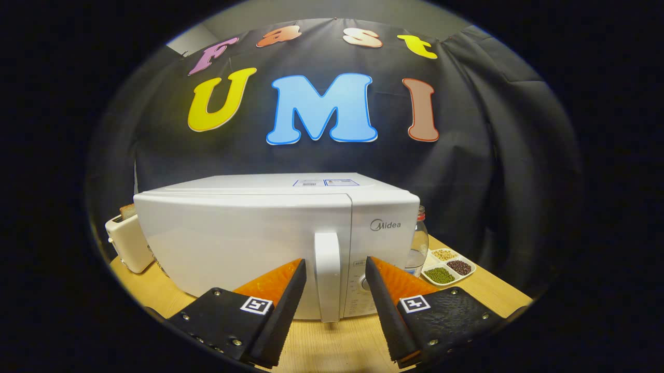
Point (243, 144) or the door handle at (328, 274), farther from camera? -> Point (243, 144).
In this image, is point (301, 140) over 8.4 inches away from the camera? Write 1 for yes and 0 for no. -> 1
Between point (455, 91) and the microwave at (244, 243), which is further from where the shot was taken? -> Point (455, 91).
